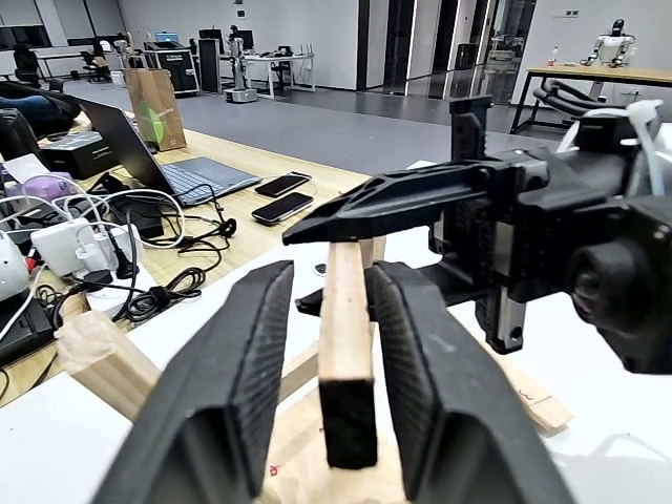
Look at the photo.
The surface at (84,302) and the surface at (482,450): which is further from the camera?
The surface at (84,302).

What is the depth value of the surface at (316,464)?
0.290 meters.

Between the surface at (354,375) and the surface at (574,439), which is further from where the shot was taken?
The surface at (574,439).

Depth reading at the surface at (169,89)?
1.186 meters.

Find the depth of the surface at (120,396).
0.146 meters.

